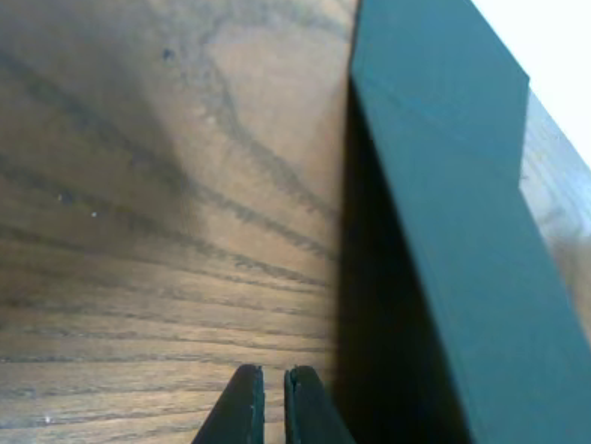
Input: What's the range from the camera to the spot at x=53, y=333 in inches? Roughly is fine. Answer in a sentence.
Output: That's 4 in.
Input: what is distance of the spot at x=349, y=252 to the camera
Give it in inches. Roughly is fine. Answer in a sentence.
Output: Its depth is about 8 in.
Input: Of the two, the spot at x=543, y=209 and the spot at x=104, y=200, which is closest to the camera? Tell me briefly.
Output: The spot at x=104, y=200.
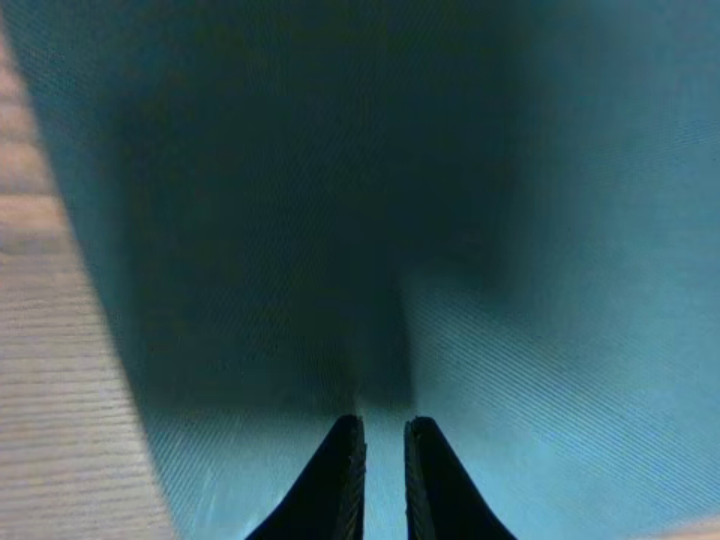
Input: What's the range from the camera to the spot at x=687, y=252 in inches? Roughly is fine. Answer in a sentence.
Output: That's 7 in.
Input: what is distance of the lid at x=581, y=225 to the camera
Give it in inches. Roughly is fine. Answer in a sentence.
Output: Its depth is about 7 in.
Input: Of the two, the spot at x=483, y=113 and the spot at x=89, y=492, which is closest to the camera? Tell me briefly.
Output: The spot at x=483, y=113.
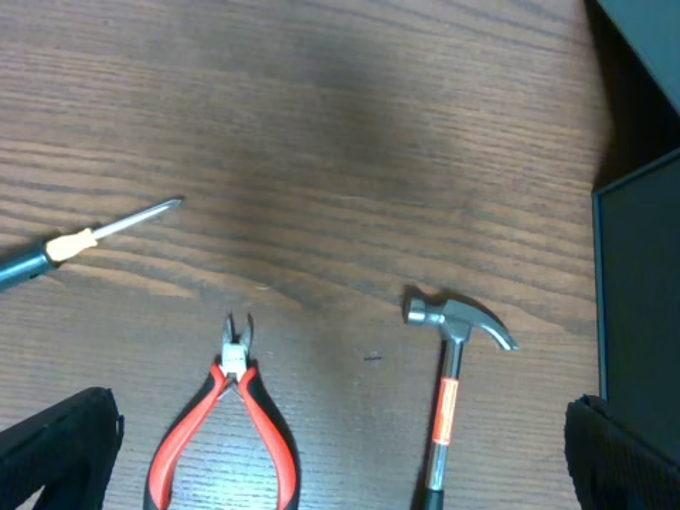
Input: What's the range from the camera to the spot at x=520, y=248 in inches? Roughly is fine. Answer in a sentence.
Output: That's 11 in.
Input: what is distance of the spot at x=129, y=327 to the camera
Give it in inches. Roughly is fine. Answer in a sentence.
Output: Its depth is about 10 in.
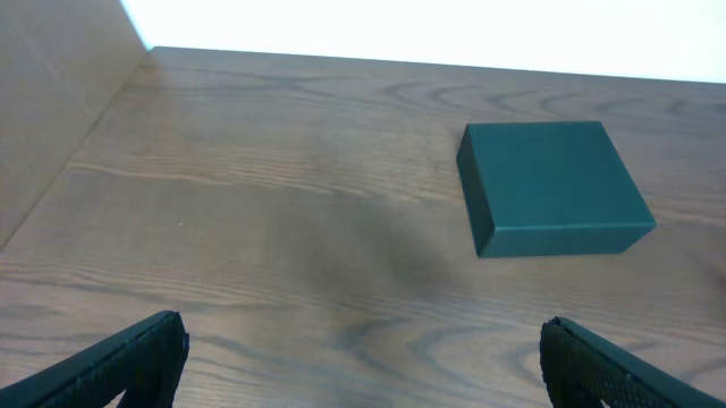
Input: What's the range from the camera to the light wall panel at x=51, y=103 in inches? Roughly is fine. Answer in a sentence.
Output: That's 22 in.
Input: what is distance of the spot at x=393, y=43 to the camera
Give it in inches. Roughly is fine. Answer in a sentence.
Output: Its depth is about 29 in.
